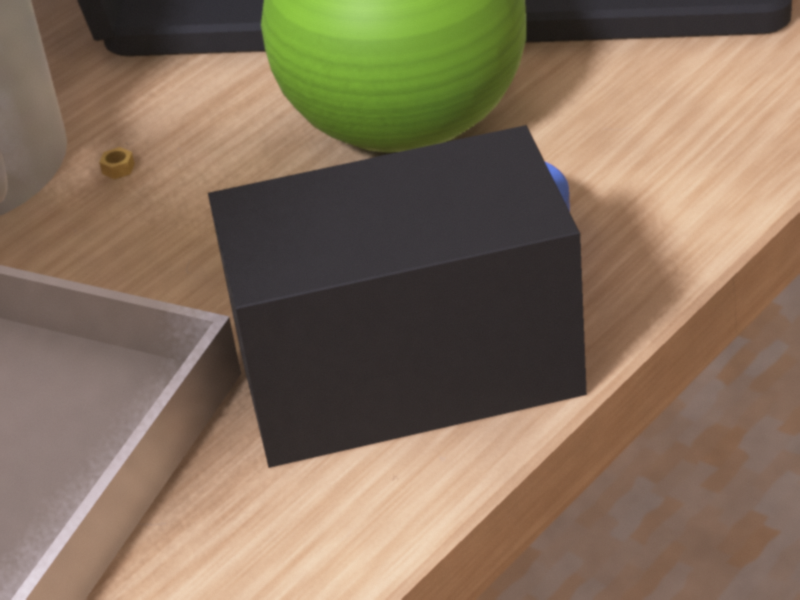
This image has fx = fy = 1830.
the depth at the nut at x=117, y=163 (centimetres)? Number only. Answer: 58.9
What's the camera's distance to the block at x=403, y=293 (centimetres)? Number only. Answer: 45.8
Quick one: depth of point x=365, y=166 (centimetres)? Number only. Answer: 48.8
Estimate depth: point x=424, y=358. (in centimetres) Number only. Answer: 47.4
